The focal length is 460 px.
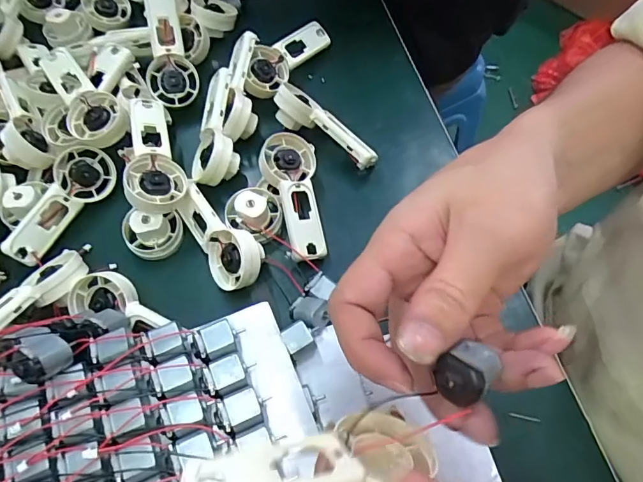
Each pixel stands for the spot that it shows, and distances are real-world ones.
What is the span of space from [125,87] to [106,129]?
52 millimetres

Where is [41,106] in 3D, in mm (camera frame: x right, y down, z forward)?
(-220, -105, 358)

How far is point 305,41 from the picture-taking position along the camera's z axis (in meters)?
0.389

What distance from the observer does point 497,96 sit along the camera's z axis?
126.8 cm

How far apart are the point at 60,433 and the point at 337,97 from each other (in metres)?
0.307

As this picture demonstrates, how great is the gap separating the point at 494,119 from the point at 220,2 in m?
1.019

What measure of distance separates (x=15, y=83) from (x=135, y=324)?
237 millimetres

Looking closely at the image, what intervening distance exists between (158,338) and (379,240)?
13.3cm

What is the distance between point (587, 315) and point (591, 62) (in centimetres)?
17.5

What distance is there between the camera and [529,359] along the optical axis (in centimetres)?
17.3

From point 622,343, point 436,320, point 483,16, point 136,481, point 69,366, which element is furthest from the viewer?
point 483,16

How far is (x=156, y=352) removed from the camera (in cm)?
24.3

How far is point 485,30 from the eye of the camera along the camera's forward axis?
25.12 inches

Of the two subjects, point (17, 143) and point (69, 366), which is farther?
point (17, 143)

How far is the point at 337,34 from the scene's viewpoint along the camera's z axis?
41.1 centimetres

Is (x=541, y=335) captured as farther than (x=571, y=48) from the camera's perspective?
No

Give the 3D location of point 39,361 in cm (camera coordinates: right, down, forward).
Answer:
(-13.8, 5.9, 22.3)

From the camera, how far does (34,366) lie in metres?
0.222

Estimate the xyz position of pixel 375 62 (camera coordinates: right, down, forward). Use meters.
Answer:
(0.048, -0.159, 0.406)

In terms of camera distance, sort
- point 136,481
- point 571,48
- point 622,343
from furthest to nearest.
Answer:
point 571,48
point 622,343
point 136,481

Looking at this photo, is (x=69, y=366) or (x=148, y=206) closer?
(x=69, y=366)

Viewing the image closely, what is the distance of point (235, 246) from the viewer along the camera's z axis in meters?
0.296

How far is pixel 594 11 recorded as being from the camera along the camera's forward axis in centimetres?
134.2
